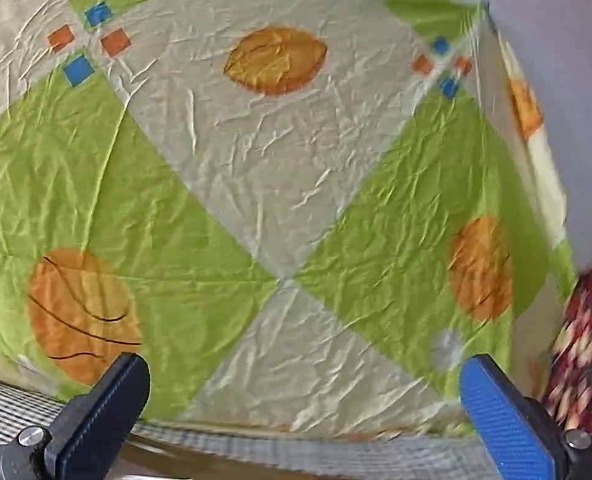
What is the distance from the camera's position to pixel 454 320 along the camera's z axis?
0.510 m

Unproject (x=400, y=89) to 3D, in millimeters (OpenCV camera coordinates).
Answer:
(162, -235, 541)

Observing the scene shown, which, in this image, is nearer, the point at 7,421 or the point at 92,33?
the point at 7,421

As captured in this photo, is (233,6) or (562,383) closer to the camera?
(233,6)

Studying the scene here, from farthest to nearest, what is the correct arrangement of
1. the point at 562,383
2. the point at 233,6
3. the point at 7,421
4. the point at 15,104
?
the point at 562,383, the point at 233,6, the point at 15,104, the point at 7,421

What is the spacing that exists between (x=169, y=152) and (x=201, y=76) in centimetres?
11.6

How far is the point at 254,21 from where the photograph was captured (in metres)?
0.490

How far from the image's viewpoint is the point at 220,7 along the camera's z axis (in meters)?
0.479

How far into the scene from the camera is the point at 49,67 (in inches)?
15.81

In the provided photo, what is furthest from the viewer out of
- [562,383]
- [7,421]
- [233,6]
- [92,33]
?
[562,383]

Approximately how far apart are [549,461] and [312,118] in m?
0.487

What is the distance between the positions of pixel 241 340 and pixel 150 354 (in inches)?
4.37

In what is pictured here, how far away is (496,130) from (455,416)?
483mm

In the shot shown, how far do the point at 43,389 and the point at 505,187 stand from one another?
767mm

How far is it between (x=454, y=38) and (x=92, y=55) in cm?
61.1

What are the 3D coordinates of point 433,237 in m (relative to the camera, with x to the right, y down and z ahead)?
(0.197, -0.003, 0.518)

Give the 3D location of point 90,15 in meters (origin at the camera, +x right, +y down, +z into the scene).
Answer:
(-0.302, -0.330, 0.423)

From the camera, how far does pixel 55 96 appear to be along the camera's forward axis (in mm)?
402

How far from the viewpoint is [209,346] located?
426mm

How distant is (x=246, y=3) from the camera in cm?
49.0

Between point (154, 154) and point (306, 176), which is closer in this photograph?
point (154, 154)

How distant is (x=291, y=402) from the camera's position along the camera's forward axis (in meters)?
0.445

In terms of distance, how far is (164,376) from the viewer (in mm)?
408
